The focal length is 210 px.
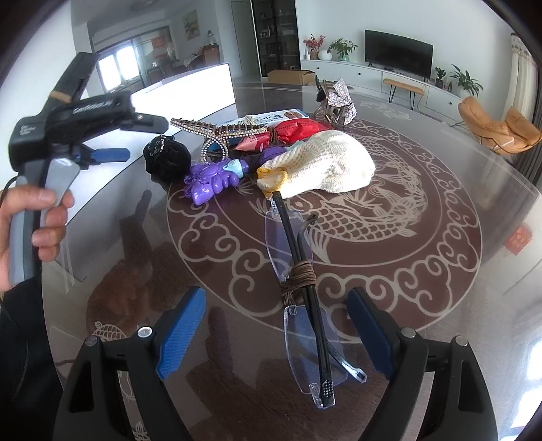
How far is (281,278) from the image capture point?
0.444ft

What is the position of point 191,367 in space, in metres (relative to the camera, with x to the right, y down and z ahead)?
(-0.051, 0.082, 0.101)

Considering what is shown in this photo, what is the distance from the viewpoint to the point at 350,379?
0.09m

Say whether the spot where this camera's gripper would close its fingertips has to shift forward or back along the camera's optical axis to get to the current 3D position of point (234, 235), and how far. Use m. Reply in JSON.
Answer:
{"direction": "forward", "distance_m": 0.032}

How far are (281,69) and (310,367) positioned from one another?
3.69 m

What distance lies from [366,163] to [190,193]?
158 millimetres

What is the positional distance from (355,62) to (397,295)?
3.12 meters

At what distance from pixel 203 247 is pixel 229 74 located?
0.41 m

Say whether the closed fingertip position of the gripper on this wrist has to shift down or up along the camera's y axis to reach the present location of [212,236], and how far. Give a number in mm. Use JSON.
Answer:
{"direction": "up", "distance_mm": 33}

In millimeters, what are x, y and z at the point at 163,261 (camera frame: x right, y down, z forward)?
(-90, 23, 152)

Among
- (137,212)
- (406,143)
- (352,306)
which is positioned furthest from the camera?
(406,143)

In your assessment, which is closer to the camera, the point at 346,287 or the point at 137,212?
the point at 346,287

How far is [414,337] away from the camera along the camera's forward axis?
6.2cm

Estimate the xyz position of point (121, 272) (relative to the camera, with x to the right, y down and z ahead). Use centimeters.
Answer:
(-13.8, 3.6, 14.8)

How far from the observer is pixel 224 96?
374 millimetres

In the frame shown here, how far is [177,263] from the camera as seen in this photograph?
15.0 centimetres

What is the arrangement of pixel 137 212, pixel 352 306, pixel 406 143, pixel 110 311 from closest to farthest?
1. pixel 352 306
2. pixel 110 311
3. pixel 137 212
4. pixel 406 143

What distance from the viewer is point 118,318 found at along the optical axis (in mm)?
121

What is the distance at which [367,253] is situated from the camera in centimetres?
14.0

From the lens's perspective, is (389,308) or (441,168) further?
(441,168)

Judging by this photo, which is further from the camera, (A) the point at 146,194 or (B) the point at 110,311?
(A) the point at 146,194

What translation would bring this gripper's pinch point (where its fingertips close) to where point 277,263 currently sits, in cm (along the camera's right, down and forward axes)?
(0.1, -1.5, 1.3)

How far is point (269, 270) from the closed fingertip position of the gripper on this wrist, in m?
0.02

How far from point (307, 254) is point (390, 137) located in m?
0.24

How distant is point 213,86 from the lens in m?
0.34

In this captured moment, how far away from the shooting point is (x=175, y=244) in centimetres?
16.2

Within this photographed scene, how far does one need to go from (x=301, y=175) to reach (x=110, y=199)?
265 mm
